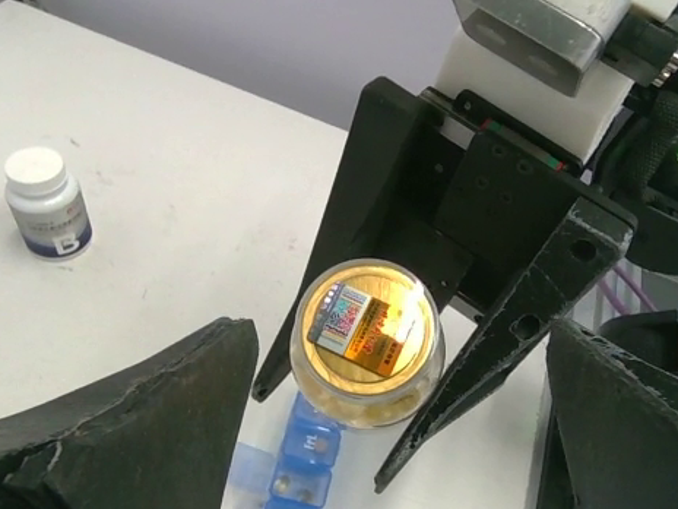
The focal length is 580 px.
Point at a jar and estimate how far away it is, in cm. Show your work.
Pixel: (368, 341)
Edges: (368, 259), (368, 427)
Span in the image = 427 - 259 = 168 px
True span ≈ 5.1 cm
Depth = focal length * true span / span in the image = 580 * 5.1 / 168 = 17.6 cm
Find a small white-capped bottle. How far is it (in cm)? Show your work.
Pixel: (43, 195)
Edges: (28, 149), (64, 258)
Span in the image = sqrt((64 - 28)^2 + (258 - 149)^2) = 115 px
True span ≈ 9.1 cm
Depth = focal length * true span / span in the image = 580 * 9.1 / 115 = 45.9 cm
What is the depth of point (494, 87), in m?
0.19
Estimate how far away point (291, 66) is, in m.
0.66
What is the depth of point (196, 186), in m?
0.55
